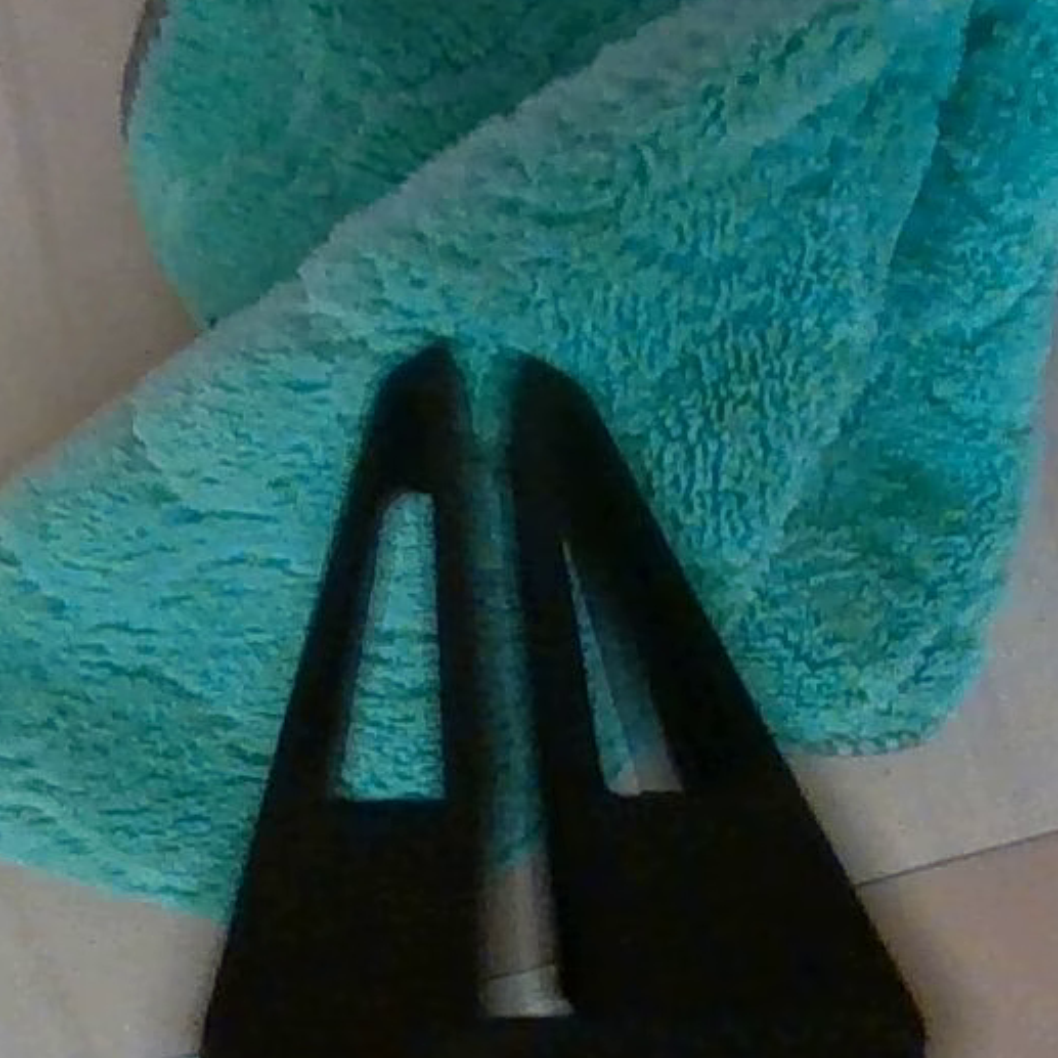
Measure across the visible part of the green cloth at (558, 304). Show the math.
True span ≈ 12.4 cm
Endpoints: (138, 186), (1034, 438)
Span in the image = sqrt((1034 - 138)^2 + (438 - 186)^2) = 931 px
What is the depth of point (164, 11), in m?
0.168
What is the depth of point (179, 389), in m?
0.151
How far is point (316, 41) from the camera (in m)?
0.165
